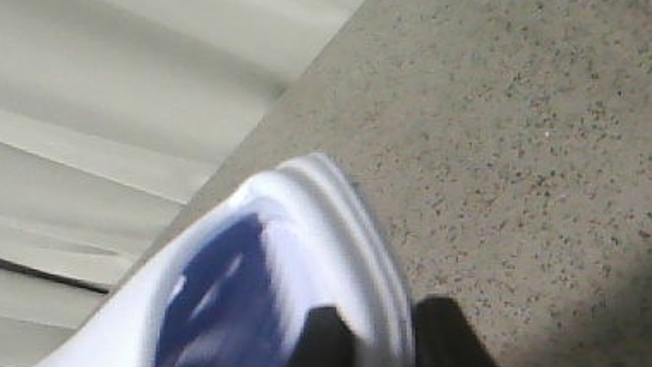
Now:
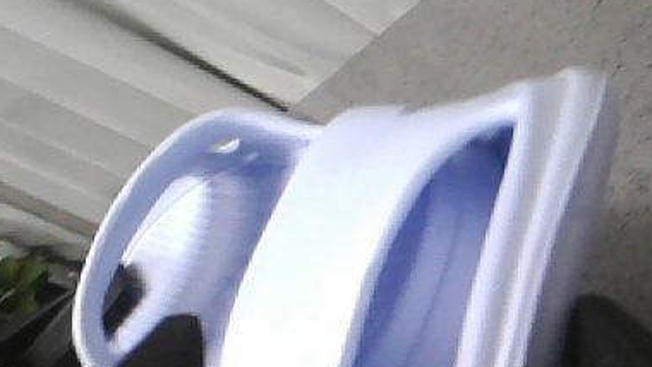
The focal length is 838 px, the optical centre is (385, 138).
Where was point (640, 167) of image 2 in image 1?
hidden
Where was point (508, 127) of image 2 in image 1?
moved
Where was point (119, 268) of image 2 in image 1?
moved
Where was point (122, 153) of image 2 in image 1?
out of view
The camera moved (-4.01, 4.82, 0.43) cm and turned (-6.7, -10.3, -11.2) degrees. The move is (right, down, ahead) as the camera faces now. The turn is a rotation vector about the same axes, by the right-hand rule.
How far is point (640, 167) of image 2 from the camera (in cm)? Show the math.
Match in image 1: hidden, so can't triangulate
Depth by eye ≈ 40.7 cm
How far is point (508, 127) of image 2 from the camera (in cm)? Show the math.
Match in image 1: it moved, so can't triangulate
Depth by eye ≈ 12.8 cm
